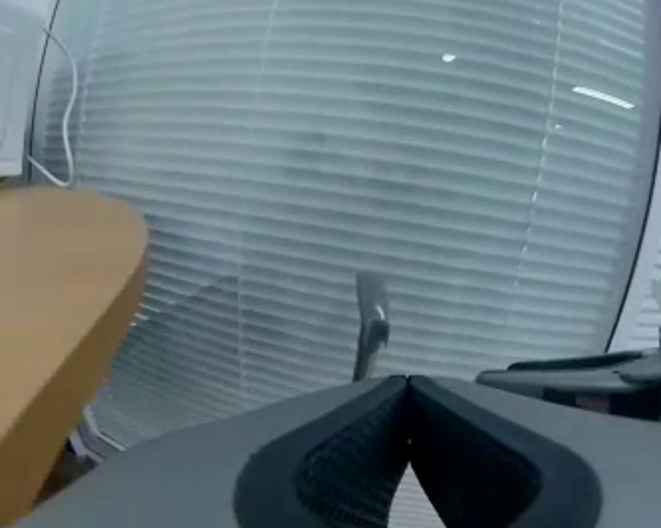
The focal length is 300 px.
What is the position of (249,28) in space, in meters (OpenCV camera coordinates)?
(-0.116, -0.285, 0.314)

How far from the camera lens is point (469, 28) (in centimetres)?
24.8

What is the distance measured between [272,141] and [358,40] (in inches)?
6.05

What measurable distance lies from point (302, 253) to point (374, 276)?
91 mm

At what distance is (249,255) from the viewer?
38.8cm

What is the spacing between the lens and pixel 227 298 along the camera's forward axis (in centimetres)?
41.7

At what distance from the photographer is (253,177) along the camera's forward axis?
14.16 inches

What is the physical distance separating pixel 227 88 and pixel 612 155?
18.95 inches

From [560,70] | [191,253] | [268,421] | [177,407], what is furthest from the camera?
[177,407]

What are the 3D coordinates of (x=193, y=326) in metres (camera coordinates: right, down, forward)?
(-0.206, 0.094, 0.449)

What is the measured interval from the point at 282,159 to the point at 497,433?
0.34m

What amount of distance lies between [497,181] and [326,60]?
240mm

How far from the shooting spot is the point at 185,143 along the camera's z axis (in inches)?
14.71

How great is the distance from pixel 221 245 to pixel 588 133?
47.6 centimetres

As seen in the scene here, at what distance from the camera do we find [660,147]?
208 millimetres

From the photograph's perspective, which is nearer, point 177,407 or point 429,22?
point 429,22

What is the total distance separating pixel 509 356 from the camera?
330 millimetres

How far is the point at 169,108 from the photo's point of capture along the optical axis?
36.8 centimetres

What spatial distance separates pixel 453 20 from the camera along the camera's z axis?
25.0 centimetres

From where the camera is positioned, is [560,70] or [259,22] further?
[259,22]

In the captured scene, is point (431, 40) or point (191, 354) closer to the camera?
point (431, 40)

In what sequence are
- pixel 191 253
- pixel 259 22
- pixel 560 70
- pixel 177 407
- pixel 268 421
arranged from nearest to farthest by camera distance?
pixel 268 421 → pixel 560 70 → pixel 259 22 → pixel 191 253 → pixel 177 407

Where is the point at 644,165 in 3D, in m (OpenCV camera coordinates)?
(0.374, -0.114, 0.223)
